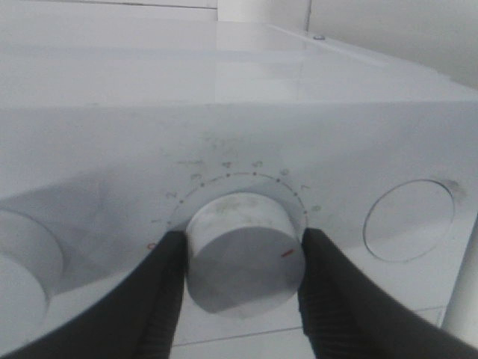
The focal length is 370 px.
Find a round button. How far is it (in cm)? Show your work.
Pixel: (408, 220)
Opposite edges: (366, 249), (450, 193)
Span in pixels = √((450 - 366)² + (249 - 193)²) = 101 px
Real span ≈ 3.5 cm
Distance = focal length · real span / span in pixels = 370 · 3.5 / 101 = 12.8 cm
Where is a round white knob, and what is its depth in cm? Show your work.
Pixel: (243, 250)
Opposite edges: (187, 257), (300, 244)
Span in pixels = √((300 - 187)² + (257 - 244)²) = 114 px
Real span ≈ 3.2 cm
Distance = focal length · real span / span in pixels = 370 · 3.2 / 114 = 10.4 cm
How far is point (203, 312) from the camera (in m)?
0.138
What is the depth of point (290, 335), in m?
0.151
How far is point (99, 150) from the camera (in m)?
0.105
